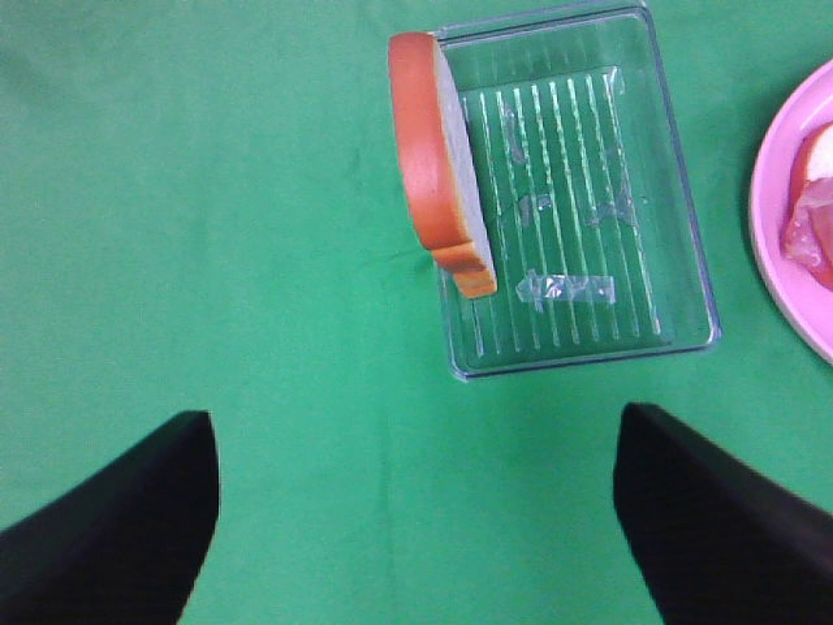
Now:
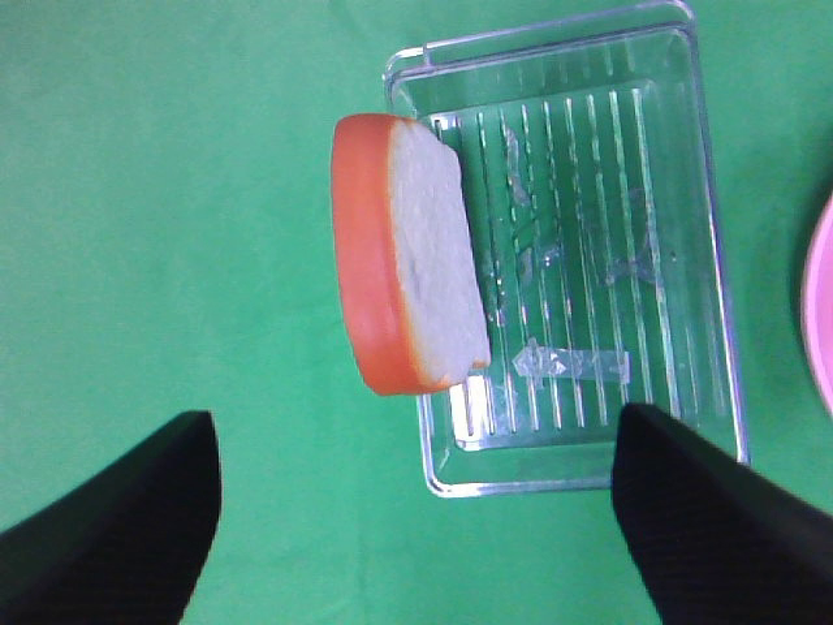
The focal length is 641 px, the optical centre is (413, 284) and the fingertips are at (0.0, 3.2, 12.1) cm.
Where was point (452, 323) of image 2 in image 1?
[476, 220]
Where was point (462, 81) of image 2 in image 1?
[467, 60]
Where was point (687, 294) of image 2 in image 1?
[658, 229]
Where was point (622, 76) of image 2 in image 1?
[594, 64]
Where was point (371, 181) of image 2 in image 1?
[422, 69]
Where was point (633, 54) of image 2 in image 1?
[602, 42]
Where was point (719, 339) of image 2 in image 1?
[688, 261]
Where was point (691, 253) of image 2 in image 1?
[659, 195]
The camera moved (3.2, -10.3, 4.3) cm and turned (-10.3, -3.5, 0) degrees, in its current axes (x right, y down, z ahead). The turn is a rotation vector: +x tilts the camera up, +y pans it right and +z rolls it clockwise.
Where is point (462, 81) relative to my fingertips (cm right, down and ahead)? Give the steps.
Match in image 1: (467, 60)
Lens distortion: small
With the camera's turn undone = (467, 60) rotated by (10.3, 3.5, 0) degrees = (513, -82)
Disparity in y = -82 - 81 = -163 px
Pixels from centre = -82 - 284 = -366 px
Depth = (focal length * move down - pixels from centre * move ahead) / disparity = (641 * (-10.3) - (-366) * 4.3) / (-163) = (-6602.3 - (-1573.8)) / (-163) = -5028.5 / (-163) = 30.8 cm
Right of the camera = (x - centre x) * depth / focal length = (462 - 413) * 30.8 / 641 = 2.4 cm
Down from the camera = (y - centre y) * depth / focal length = (81 - 284) * 30.8 / 641 = -9.8 cm
Offset = (right, down, depth) - fingertips = (2.4, -9.8, 30.8) - (0.0, 3.2, 12.1) = (2.4, -13.0, 18.7) cm
Between the fingers? no
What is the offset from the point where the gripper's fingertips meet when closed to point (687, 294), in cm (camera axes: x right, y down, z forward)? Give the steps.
Match in image 1: (658, 229)
Lens distortion: small
With the camera's turn undone = (658, 229) rotated by (10.3, 3.5, 0) degrees = (713, 107)
Disparity in y = 107 - 294 = -187 px
Pixels from centre = 107 - 284 = -177 px
Depth = (focal length * move down - pixels from centre * move ahead) / disparity = (641 * (-10.3) - (-177) * 4.3) / (-187) = (-6602.3 - (-761.1)) / (-187) = -5841.2 / (-187) = 31.2 cm
Right of the camera = (x - centre x) * depth / focal length = (687 - 413) * 31.2 / 641 = 13.3 cm
Down from the camera = (y - centre y) * depth / focal length = (294 - 284) * 31.2 / 641 = 0.5 cm
Offset = (right, down, depth) - fingertips = (13.3, 0.5, 31.2) - (0.0, 3.2, 12.1) = (13.3, -2.7, 19.1) cm
Between the fingers? no
